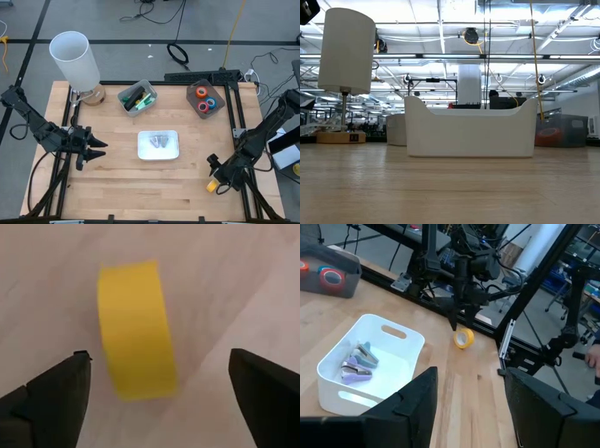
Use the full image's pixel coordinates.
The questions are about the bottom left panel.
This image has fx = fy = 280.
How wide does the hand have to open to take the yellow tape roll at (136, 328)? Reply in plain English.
Just about 2.4 cm.
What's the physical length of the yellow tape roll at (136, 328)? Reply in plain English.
Around 5.6 cm long.
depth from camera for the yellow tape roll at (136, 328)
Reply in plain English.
Its depth is about 10.1 cm.
